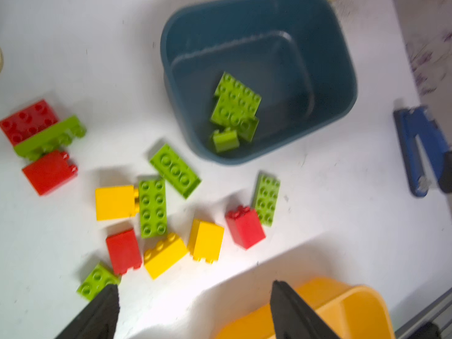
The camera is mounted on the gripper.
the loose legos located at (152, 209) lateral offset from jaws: 5.1 centimetres left
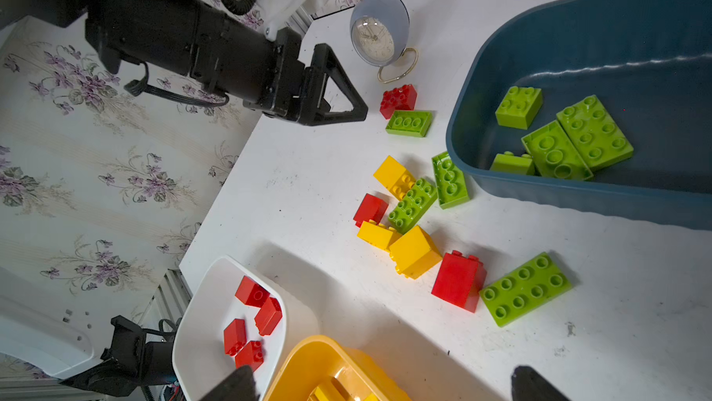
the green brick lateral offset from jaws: 12.0 centimetres right
